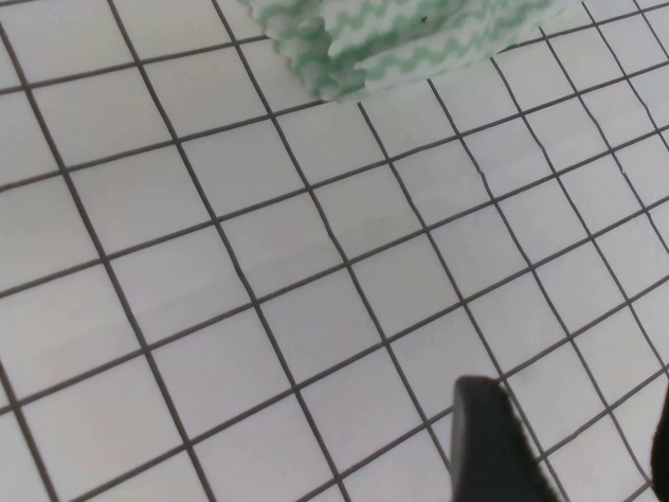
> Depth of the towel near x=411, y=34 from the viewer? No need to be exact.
348 millimetres
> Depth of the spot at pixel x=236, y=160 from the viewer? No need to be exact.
290 millimetres
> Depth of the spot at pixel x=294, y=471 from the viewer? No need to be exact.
254 millimetres
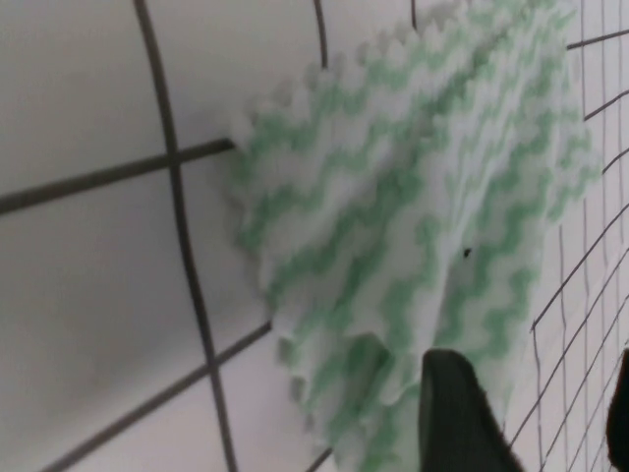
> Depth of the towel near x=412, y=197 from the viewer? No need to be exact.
161 millimetres
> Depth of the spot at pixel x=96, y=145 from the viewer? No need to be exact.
92 millimetres
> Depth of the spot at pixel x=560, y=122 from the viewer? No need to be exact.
262 millimetres
